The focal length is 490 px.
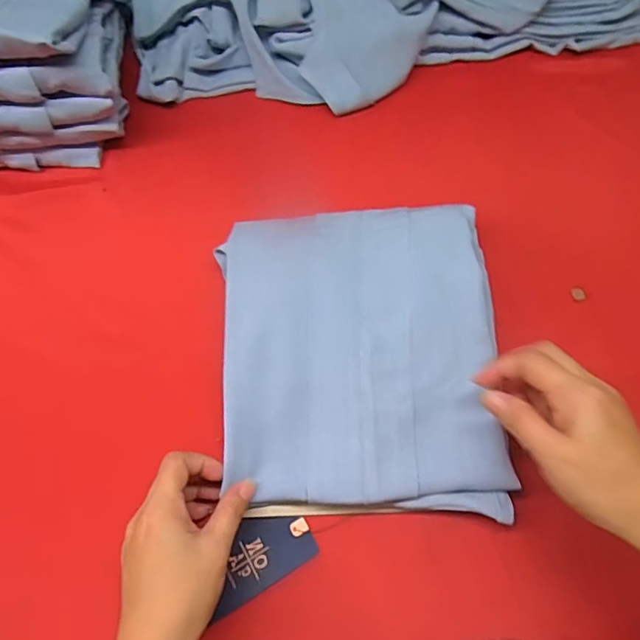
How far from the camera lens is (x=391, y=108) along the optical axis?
53.8 cm

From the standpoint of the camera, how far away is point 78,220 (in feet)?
1.550

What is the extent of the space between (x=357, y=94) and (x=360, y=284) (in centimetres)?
22.1

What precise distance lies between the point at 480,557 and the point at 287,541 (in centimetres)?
14.1

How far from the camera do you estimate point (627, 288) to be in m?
0.439

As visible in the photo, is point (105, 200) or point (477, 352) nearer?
point (477, 352)

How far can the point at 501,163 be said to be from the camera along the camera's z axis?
51.6 centimetres

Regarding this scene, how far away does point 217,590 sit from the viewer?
306 millimetres

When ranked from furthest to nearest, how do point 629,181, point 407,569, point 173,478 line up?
point 629,181 → point 407,569 → point 173,478

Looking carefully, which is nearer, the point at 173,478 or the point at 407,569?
the point at 173,478

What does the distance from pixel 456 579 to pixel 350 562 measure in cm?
7.7

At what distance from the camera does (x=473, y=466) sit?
1.173 ft

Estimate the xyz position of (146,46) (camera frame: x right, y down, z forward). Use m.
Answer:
(-0.190, -0.299, 0.539)

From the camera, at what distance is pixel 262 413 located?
1.220ft

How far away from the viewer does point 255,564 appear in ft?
1.189

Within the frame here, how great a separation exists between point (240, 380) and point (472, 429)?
178mm

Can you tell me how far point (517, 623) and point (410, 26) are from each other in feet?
1.710

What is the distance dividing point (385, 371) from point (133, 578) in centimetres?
21.6

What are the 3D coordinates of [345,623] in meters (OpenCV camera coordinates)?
(0.018, 0.217, 0.353)

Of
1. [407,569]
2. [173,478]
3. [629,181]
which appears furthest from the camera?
[629,181]

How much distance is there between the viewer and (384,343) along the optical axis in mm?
382

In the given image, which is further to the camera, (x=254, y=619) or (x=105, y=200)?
(x=105, y=200)

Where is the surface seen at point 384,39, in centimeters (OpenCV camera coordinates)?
(6.4, -27.6, 48.5)
